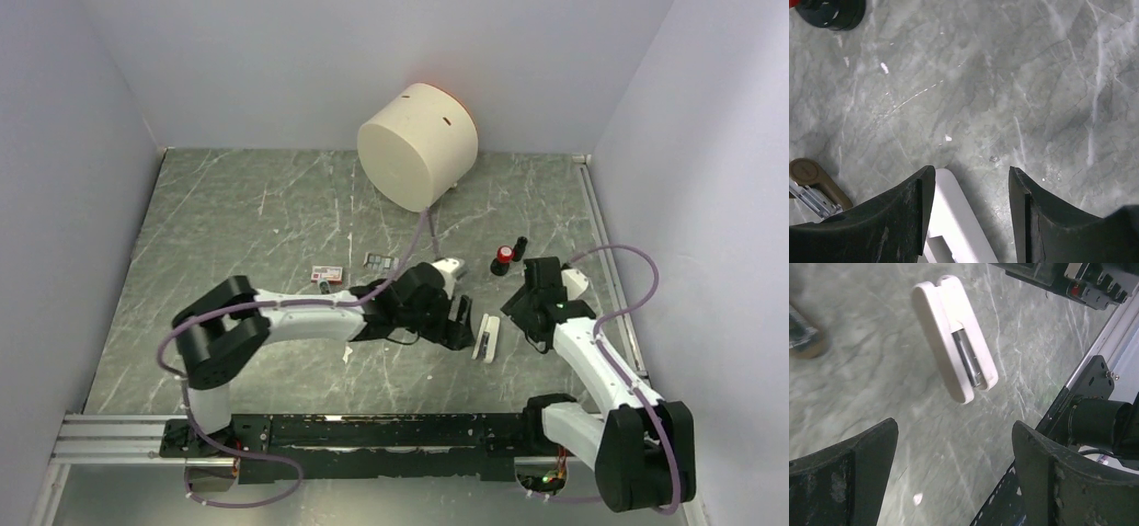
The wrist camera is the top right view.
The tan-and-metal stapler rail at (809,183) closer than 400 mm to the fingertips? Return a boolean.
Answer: true
